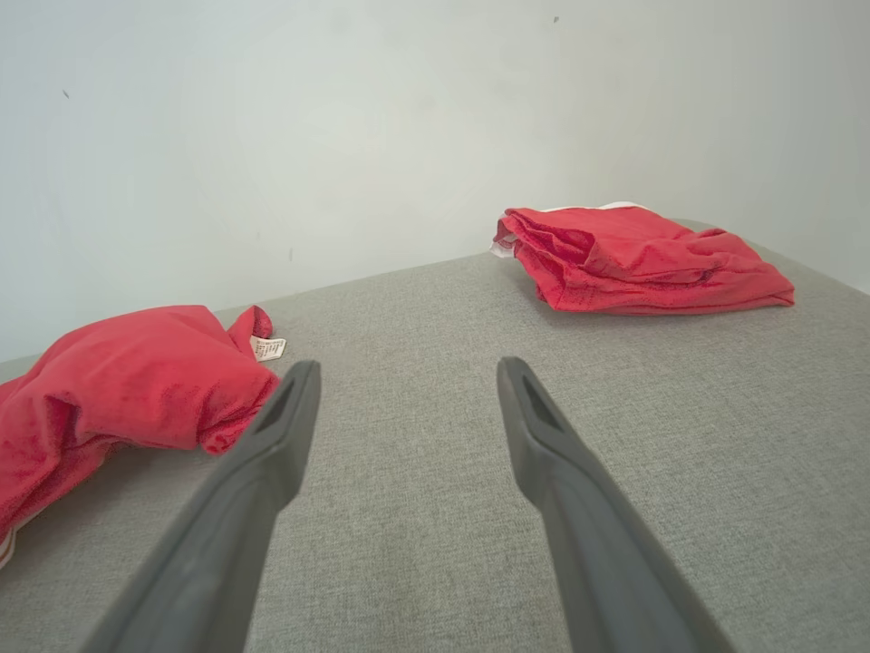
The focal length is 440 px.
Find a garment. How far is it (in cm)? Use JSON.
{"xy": [611, 259], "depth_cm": 26.8}
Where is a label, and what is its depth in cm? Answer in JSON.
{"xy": [268, 347], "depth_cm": 34.6}
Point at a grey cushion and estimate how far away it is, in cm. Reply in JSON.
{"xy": [792, 427], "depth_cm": 21.0}
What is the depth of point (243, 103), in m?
0.517
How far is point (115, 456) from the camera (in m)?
0.267
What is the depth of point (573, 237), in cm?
28.9
